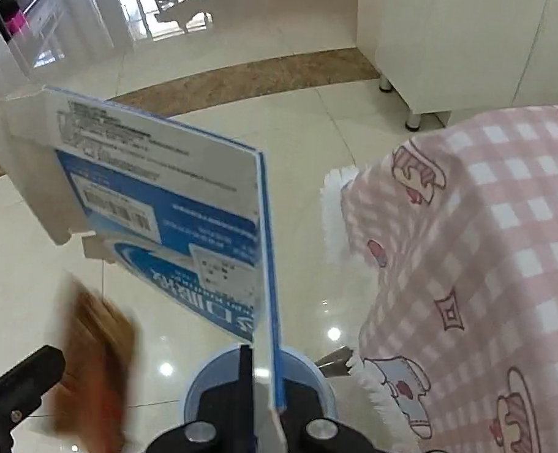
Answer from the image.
The camera depth at the flattened blue-white medicine box at pixel (176, 195) is 12.2cm.
The range from the camera to the spot at (452, 97) is 111.6cm.
The spot at (61, 18) lies at roughly 225.4cm from the camera.
The 3D distance between the spot at (465, 184) and the flattened blue-white medicine box at pixel (176, 195) comes to 12.8cm.
